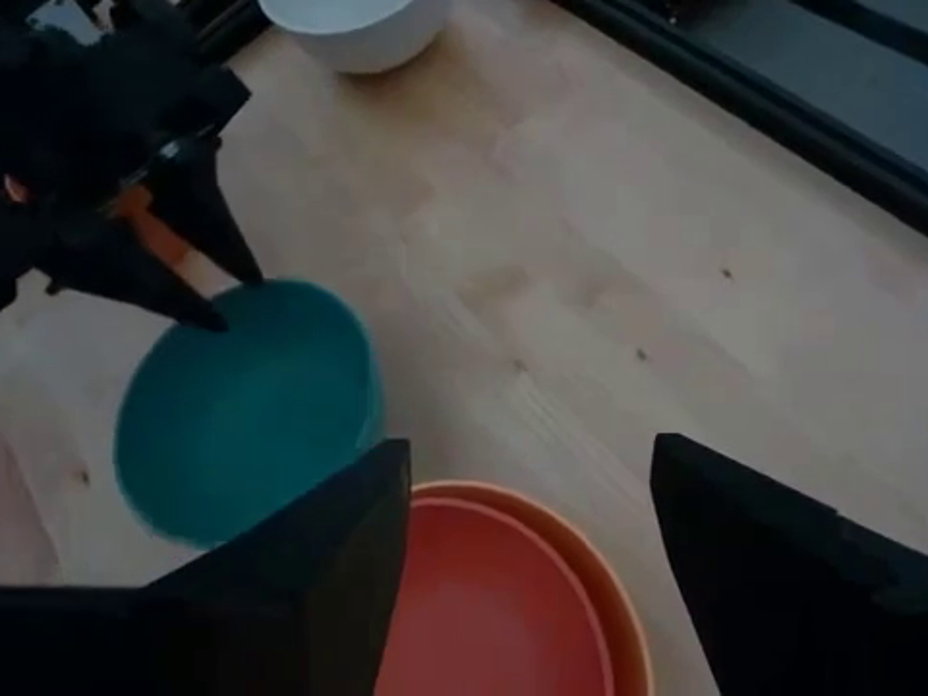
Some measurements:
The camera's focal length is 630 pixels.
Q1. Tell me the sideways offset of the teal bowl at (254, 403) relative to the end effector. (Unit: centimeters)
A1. 13.5 to the left

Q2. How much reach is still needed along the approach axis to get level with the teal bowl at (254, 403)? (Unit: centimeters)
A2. 23.8

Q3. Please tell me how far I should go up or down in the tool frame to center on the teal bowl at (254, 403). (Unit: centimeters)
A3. 10.3 down

